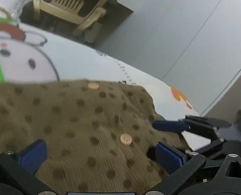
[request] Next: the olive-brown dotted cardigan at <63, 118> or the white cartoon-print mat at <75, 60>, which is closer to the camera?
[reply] It's the olive-brown dotted cardigan.
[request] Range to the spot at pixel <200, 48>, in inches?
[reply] It's roughly 39.5 in from the lens.
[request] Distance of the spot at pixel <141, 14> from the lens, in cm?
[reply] Approximately 151.1 cm.
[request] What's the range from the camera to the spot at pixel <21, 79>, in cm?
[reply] I'd say 24.3 cm.
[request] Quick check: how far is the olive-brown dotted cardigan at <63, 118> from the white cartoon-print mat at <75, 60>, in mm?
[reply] Estimated: 201 mm.
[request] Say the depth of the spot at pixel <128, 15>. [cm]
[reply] 167.0 cm.
